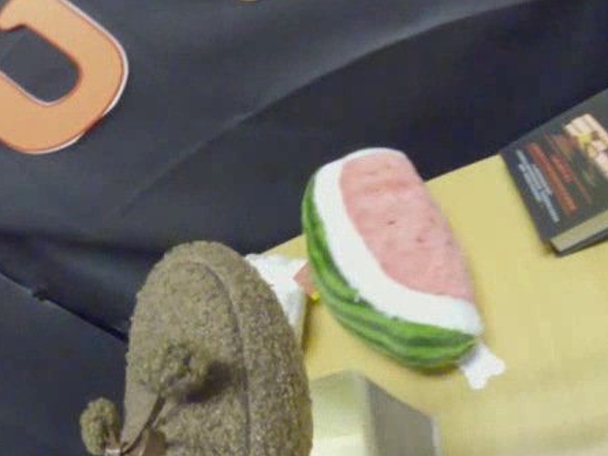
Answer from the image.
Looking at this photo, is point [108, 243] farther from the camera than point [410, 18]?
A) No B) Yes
B
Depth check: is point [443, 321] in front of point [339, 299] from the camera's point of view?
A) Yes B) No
A
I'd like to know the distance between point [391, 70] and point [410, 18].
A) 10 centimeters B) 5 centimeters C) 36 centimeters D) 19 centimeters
A
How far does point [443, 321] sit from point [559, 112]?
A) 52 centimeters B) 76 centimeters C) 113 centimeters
A
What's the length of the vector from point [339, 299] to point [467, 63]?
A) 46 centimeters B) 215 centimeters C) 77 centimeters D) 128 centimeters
A
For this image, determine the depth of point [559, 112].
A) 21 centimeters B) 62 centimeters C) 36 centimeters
B
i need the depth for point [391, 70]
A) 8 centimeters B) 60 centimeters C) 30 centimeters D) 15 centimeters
B
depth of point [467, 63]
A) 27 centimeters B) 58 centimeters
B
